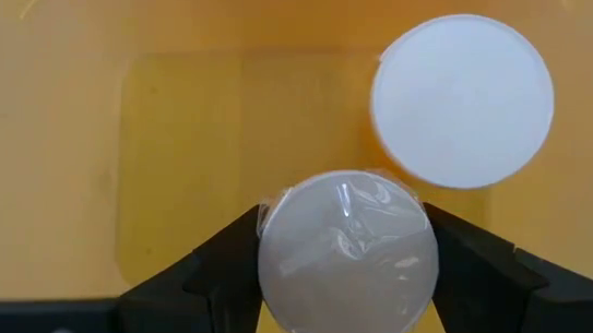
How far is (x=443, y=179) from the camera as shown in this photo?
8.4 cm

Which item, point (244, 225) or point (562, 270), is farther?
point (244, 225)

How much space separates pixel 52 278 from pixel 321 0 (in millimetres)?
178

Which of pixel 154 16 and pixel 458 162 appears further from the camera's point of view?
pixel 154 16

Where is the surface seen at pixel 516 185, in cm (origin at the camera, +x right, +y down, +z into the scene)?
(9.5, 0.8, 14.7)

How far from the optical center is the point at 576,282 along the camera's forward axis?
60mm

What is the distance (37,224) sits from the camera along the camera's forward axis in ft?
0.552

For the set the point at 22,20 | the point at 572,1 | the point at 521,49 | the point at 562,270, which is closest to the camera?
the point at 562,270

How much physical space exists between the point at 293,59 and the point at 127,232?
0.354ft

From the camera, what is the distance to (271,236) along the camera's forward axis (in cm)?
8.4

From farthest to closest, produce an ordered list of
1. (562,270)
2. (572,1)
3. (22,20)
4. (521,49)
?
(22,20)
(572,1)
(521,49)
(562,270)

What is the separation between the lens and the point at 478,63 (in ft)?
0.277

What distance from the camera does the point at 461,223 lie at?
89mm

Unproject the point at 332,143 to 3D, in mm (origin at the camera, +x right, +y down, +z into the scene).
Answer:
(16, -10, 154)

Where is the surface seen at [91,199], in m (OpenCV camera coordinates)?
(-0.094, 0.015, 0.165)

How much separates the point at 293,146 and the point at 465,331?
0.326 ft

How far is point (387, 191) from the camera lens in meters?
0.084

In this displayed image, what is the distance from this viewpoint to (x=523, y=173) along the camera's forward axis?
147 mm

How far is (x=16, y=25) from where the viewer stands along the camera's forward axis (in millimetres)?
175

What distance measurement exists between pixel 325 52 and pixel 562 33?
105mm

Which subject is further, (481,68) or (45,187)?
(45,187)

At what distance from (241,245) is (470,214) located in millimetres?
111

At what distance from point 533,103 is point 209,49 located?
13.3cm
